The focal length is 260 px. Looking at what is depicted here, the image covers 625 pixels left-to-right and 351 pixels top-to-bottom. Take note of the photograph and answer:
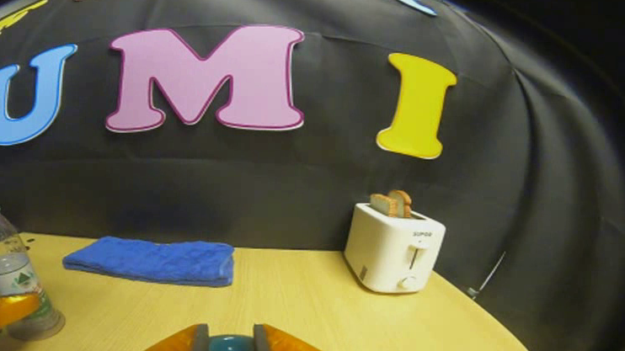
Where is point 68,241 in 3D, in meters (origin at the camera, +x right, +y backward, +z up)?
(-0.565, -0.373, -0.136)

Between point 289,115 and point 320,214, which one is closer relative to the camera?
point 289,115

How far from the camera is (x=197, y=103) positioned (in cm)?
40.9

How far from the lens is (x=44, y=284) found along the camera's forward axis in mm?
196

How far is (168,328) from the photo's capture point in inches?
8.51

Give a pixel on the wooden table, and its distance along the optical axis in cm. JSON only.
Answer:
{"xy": [362, 325], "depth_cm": 29.7}

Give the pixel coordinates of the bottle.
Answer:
(10, 262)

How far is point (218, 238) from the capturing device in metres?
0.498

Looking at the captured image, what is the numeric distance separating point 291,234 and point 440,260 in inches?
17.02

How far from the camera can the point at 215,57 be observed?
1.283 feet

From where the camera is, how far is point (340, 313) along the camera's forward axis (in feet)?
1.065

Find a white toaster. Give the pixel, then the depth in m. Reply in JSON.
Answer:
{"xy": [394, 247], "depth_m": 0.377}

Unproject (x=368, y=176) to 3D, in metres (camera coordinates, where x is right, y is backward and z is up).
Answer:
(0.120, -0.532, 0.005)

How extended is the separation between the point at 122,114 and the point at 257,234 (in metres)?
0.398

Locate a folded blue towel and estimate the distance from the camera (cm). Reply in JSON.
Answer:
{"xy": [152, 260], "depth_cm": 37.3}

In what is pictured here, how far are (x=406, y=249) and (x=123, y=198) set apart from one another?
549mm

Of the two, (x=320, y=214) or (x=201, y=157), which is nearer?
(x=201, y=157)

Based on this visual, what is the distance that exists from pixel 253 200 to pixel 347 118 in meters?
0.271

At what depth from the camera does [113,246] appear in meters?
0.381

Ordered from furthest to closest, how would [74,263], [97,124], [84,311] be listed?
[97,124]
[74,263]
[84,311]

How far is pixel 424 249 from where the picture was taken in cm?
37.4
